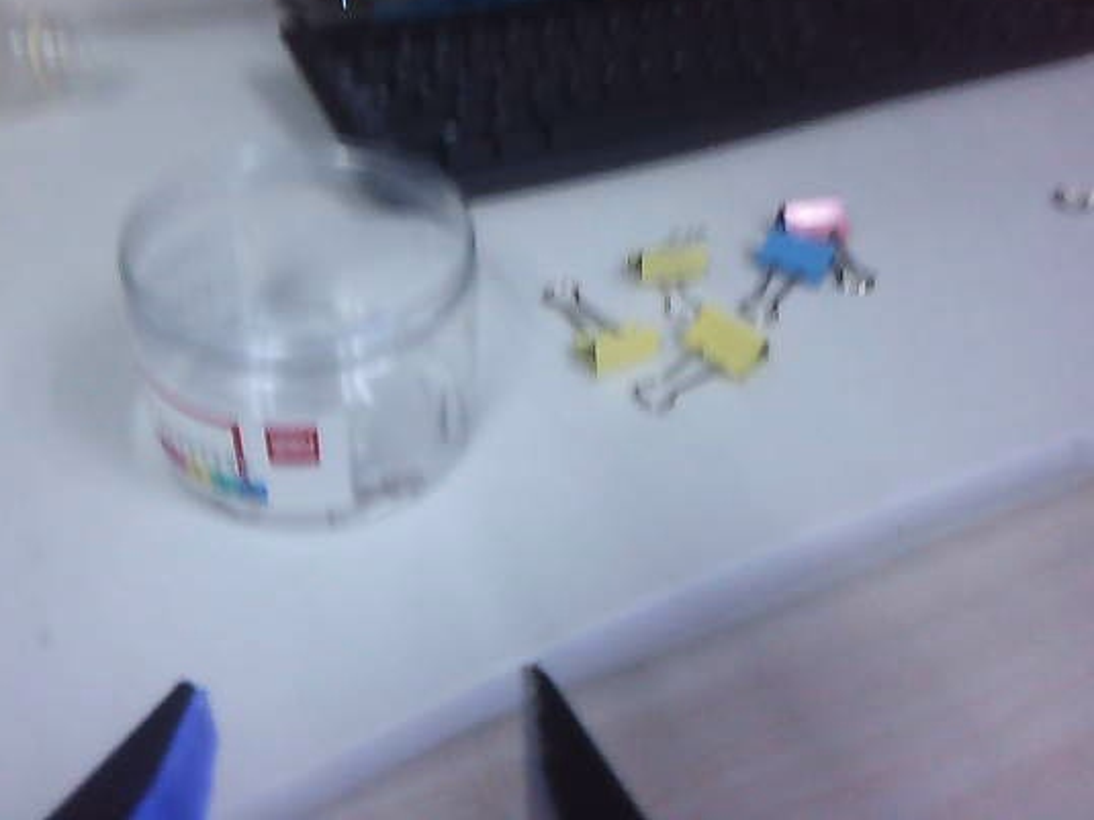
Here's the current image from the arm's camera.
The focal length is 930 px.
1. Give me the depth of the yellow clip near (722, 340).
The depth is 0.317 m.
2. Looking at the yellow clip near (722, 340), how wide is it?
The yellow clip near (722, 340): about 0.026 m.
